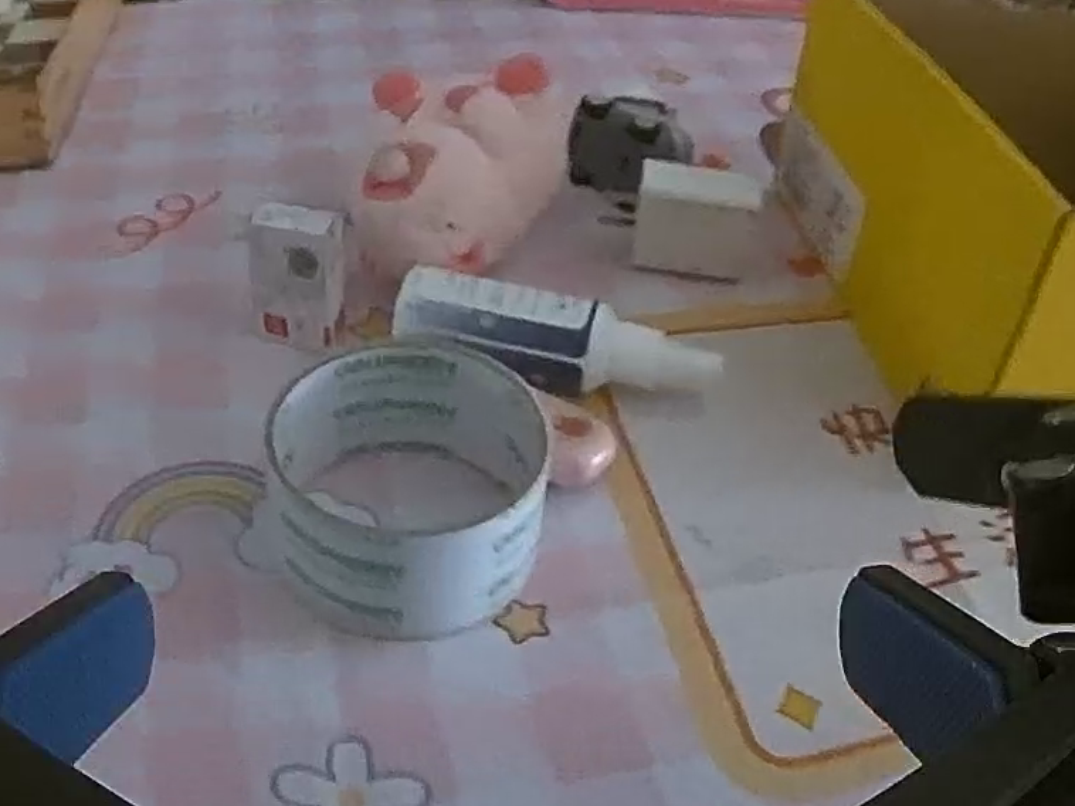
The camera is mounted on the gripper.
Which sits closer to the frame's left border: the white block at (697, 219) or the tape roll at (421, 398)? the tape roll
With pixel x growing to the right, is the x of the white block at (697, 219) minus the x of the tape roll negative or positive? positive
